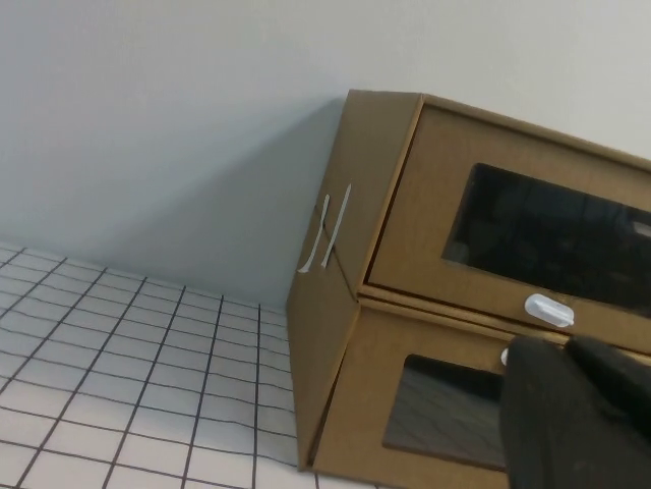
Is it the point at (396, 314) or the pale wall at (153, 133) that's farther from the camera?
Of the pair the point at (396, 314) and the pale wall at (153, 133), the one farther out is the pale wall at (153, 133).

